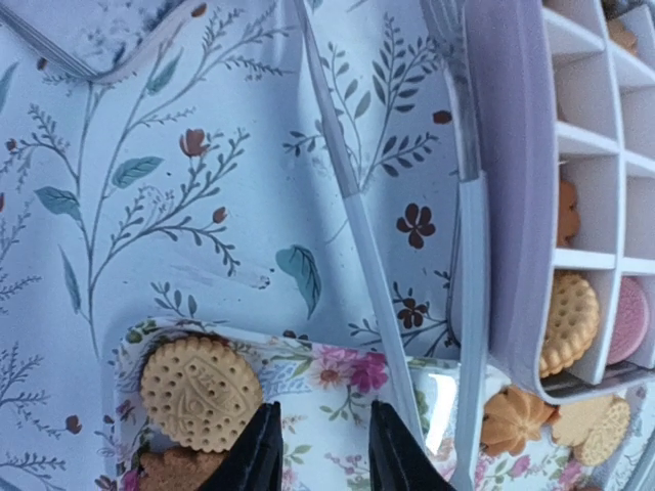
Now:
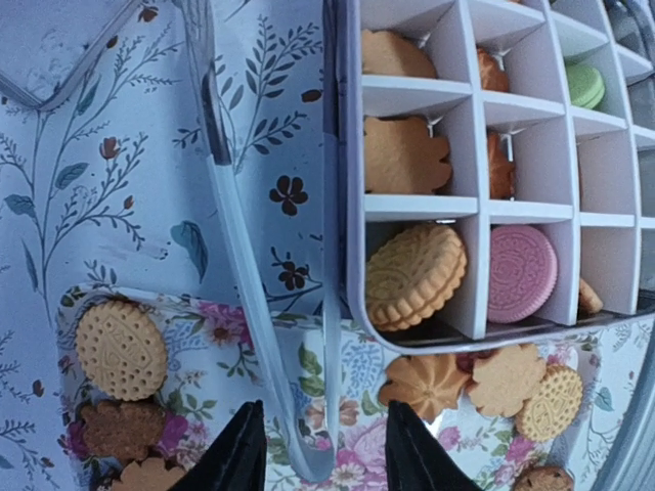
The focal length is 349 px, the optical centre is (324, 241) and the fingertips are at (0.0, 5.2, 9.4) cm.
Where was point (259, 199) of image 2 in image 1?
[385, 228]
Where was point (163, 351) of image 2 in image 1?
[260, 397]
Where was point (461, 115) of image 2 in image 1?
[600, 169]
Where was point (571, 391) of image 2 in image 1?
[621, 420]
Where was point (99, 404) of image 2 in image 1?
[167, 454]
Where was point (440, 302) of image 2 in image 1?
[581, 353]
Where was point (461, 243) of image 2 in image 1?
[596, 298]
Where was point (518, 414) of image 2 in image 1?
[582, 443]
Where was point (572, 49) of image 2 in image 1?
out of view
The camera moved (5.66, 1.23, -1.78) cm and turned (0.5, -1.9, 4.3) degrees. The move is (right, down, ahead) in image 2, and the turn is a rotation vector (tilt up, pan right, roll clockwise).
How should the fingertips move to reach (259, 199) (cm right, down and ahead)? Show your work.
In image 1: (385, 228)
Lens distortion: small
With the camera's turn undone = (385, 228) rotated by (-0.5, 1.9, -4.3) degrees = (396, 226)
Disparity in x = 396 - 259 = 137 px
Pixels from centre = 396 - 324 = 72 px
Depth = (focal length · move right - pixels from centre · move ahead) / disparity = (349 · 5.66 - 72 · (-1.78)) / 137 = (1975.34 - (-128.16)) / 137 = 2103.5 / 137 = 15.4 cm
Right of the camera = (x - centre x) · depth / focal length = (259 - 324) · 15.4 / 349 = -2.9 cm
Down from the camera = (y - centre y) · depth / focal length = (199 - 241) · 15.4 / 349 = -1.9 cm
Offset = (right, down, depth) - fingertips = (-2.9, -1.9, 15.4) - (0.0, 5.2, 9.4) = (-2.9, -7.1, 6.0) cm
Between the fingers? no
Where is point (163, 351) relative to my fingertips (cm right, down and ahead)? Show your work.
In image 1: (260, 397)
Lens distortion: too large to triangulate
Estimated depth ≈ 13.8 cm
Right of the camera ≈ -7.1 cm
Down from the camera ≈ 4.9 cm
Offset = (right, down, depth) - fingertips = (-7.1, 4.9, 13.8) - (0.0, 5.2, 9.4) = (-7.1, -0.3, 4.4) cm
Between the fingers? no
